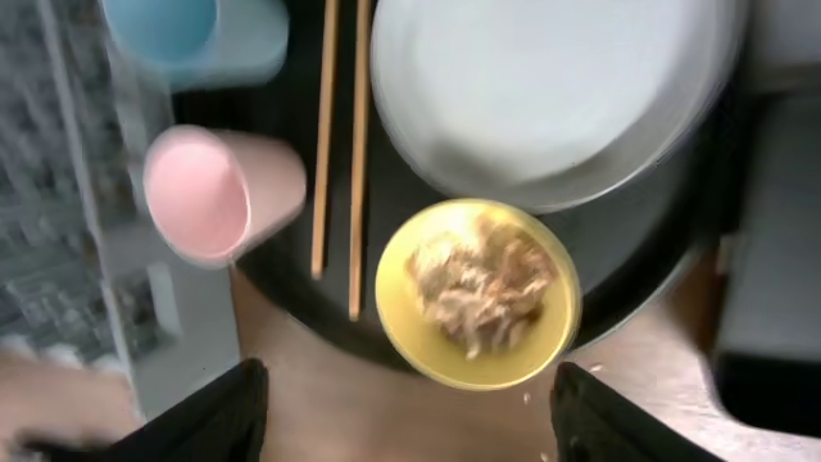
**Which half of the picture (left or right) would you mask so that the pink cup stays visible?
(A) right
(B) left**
A

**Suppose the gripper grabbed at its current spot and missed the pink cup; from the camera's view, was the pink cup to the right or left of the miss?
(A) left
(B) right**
A

